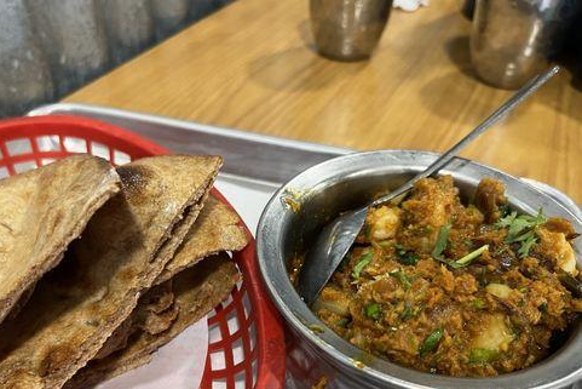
Is the chopped cilantro garnish at <522, 230>'s width under 4.6 cm? Answer in JSON. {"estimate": true}
Give the 3D distance separating the metal spoon at <356, 218> and the chopped cilantro garnish at <522, 230>. Use centimetres. Answer in JSON. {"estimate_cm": 7.2}
Tell me the distance from the viewpoint to the spoon handle at <472, 133>. Use centimetres. Answer in JSON. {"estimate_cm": 40.1}
Judging from the image, how far is the folded flatbread at <98, 278> from the spoon handle at <472, 133>, in centimetres? Answer in JSON. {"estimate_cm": 18.3}
At what distance from the camera does the chopped cilantro garnish at <522, 230> appear, in centimetres? Answer in JSON. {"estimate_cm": 37.5}
